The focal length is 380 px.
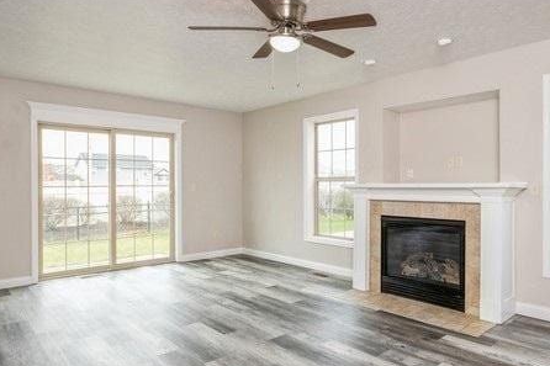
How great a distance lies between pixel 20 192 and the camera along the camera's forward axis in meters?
5.35

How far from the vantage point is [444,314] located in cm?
373

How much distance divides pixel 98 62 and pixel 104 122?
163 centimetres

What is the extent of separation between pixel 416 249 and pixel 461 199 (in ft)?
2.75

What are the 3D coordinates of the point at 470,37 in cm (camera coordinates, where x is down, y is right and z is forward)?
(-137, 184, 349)

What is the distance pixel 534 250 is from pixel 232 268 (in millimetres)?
4127

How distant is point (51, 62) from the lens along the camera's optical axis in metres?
4.53

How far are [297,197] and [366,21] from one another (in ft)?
12.8

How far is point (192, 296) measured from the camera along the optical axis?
15.0 ft

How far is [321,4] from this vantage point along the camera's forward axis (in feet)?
9.62

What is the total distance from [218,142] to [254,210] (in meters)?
1.41

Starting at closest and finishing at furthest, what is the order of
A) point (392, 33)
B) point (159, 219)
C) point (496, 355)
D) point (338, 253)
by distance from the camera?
point (496, 355) < point (392, 33) < point (338, 253) < point (159, 219)

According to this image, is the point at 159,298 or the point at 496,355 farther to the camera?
the point at 159,298

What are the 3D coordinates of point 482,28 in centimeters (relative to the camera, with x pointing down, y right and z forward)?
(-137, 185, 329)

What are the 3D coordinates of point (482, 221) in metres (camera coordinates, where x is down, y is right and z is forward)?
(0.38, 2.07, 3.66)

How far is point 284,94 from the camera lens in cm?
583

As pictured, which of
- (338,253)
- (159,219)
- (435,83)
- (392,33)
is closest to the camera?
(392,33)

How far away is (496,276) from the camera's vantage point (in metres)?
3.51

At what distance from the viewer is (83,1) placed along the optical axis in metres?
3.04

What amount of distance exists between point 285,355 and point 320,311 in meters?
1.06

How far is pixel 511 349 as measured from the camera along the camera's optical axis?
2.91 meters

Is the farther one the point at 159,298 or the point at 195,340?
the point at 159,298

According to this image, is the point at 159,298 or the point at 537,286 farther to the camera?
the point at 159,298
